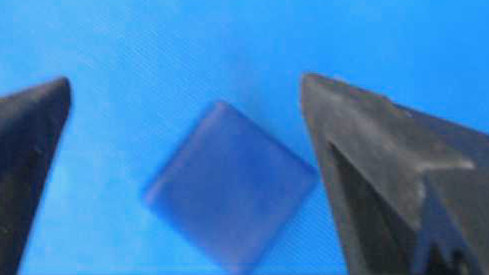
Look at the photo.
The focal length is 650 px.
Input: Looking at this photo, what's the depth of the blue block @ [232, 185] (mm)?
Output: I'd say 178mm.
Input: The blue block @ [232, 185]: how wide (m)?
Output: Maybe 0.035m.
